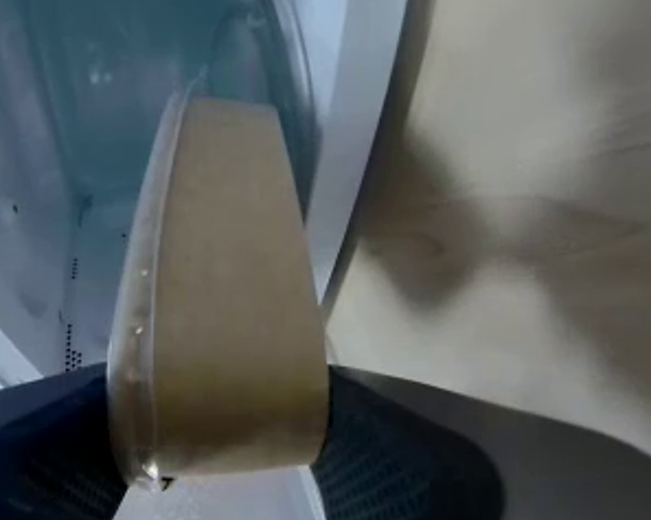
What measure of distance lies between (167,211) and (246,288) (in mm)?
33

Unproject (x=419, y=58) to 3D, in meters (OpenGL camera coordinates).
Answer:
(0.049, 0.091, -0.140)

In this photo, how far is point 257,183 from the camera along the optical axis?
0.105 meters

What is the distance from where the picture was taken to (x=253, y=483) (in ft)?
0.739

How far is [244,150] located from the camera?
108 mm

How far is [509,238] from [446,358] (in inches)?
3.08

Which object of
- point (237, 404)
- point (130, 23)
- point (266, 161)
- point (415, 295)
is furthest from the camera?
point (130, 23)

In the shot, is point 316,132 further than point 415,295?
No

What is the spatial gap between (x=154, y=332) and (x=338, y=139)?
0.387 ft

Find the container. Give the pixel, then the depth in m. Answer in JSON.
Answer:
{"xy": [209, 275], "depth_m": 0.086}

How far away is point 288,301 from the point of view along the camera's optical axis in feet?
0.302

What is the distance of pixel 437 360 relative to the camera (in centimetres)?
19.0

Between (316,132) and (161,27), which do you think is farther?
(161,27)

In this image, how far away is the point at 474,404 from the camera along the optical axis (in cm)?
7.3

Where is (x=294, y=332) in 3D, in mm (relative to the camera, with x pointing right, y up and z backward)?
(-8, -19, -88)

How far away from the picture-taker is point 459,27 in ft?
0.386

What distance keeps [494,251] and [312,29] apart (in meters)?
0.124

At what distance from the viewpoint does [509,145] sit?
0.122m
